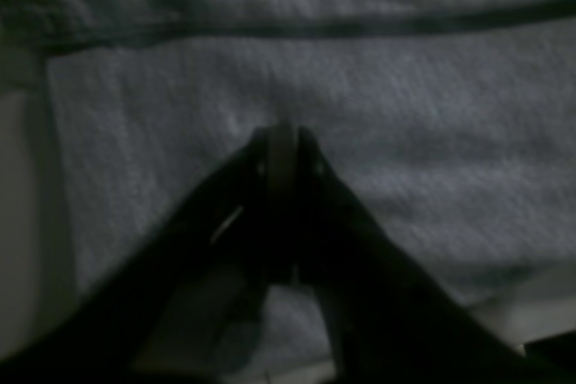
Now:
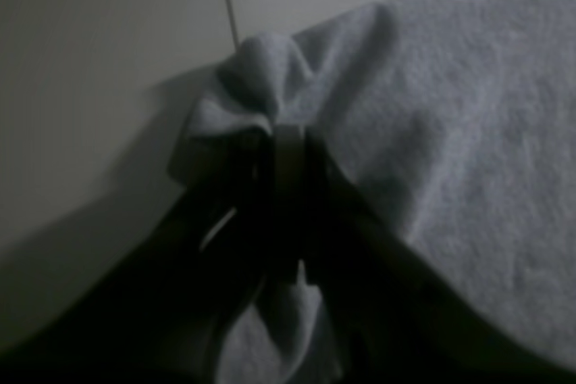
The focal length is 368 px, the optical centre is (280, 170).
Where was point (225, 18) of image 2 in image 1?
out of view
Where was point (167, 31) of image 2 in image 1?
out of view
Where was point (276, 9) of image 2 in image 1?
out of view
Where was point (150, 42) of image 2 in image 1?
out of view
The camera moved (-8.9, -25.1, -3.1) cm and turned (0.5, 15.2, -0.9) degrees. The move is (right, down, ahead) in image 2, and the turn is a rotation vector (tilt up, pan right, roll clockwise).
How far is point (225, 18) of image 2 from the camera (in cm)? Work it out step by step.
Same point in image 1: out of view, so can't triangulate
Depth by eye ≈ 12.3 cm
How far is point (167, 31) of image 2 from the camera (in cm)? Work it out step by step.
Same point in image 1: out of view, so can't triangulate
Depth by eye ≈ 11.8 cm
